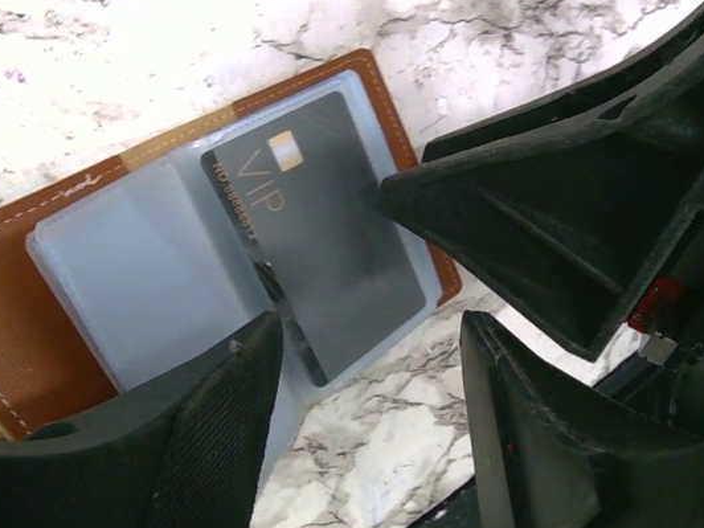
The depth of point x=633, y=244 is 141 mm.
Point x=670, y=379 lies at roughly 333 mm from the camera.
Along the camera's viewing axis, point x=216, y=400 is 94 mm out.
